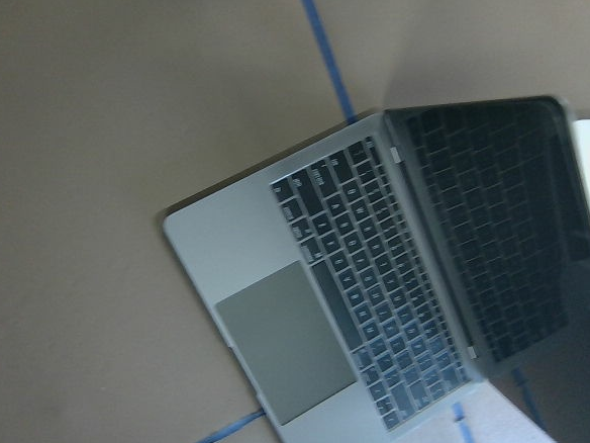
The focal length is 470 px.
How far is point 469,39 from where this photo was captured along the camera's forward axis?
433 mm

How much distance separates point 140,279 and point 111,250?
0.033 m

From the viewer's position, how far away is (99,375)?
1.272 ft

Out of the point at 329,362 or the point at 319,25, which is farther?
the point at 329,362

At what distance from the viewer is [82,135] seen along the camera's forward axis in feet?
1.168

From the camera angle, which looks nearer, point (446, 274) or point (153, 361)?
point (153, 361)

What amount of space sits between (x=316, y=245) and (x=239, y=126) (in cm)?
12.2

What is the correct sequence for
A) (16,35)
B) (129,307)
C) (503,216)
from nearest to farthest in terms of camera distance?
(16,35) → (129,307) → (503,216)

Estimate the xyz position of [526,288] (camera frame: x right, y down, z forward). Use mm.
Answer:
(234, 68, 474)

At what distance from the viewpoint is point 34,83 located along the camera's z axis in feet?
1.123

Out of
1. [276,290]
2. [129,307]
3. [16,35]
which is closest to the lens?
[16,35]

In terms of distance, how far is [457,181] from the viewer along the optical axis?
1.456 ft

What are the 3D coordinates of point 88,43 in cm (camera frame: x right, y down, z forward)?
(-15.3, -13.1, 34.8)

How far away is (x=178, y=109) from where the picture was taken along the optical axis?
372mm

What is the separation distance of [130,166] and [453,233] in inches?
11.77

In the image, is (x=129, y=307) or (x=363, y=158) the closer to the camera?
(x=129, y=307)

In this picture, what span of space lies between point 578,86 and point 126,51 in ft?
1.406

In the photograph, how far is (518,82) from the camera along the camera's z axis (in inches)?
17.89

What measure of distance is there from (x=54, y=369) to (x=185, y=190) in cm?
17.9

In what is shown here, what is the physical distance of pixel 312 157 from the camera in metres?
0.405

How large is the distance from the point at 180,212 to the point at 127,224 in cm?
4.2

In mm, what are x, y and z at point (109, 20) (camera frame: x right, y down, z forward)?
(-138, -149, 350)

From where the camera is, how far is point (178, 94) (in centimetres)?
37.1
